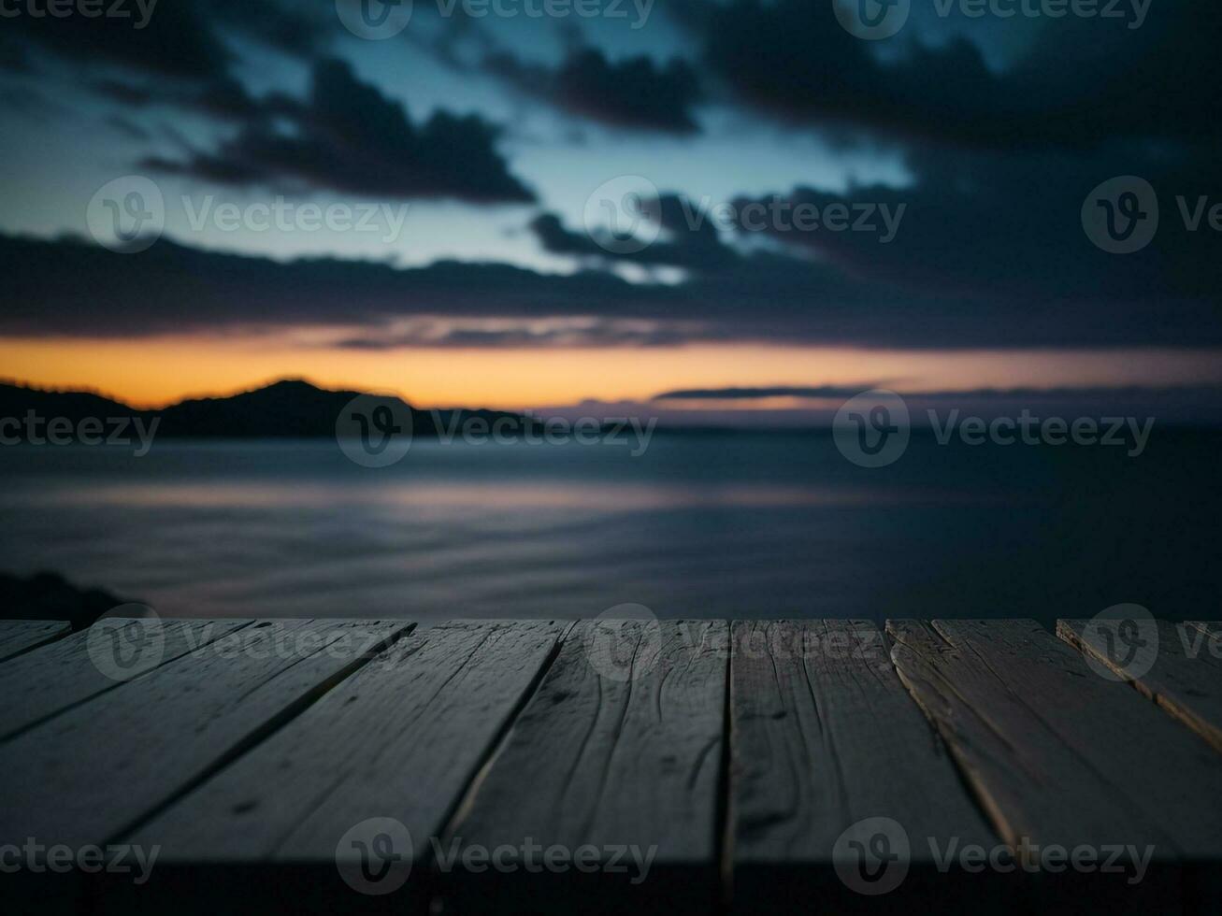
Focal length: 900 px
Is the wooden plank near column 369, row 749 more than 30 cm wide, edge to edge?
no
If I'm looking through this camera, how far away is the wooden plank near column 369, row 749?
Approximately 0.577 m.
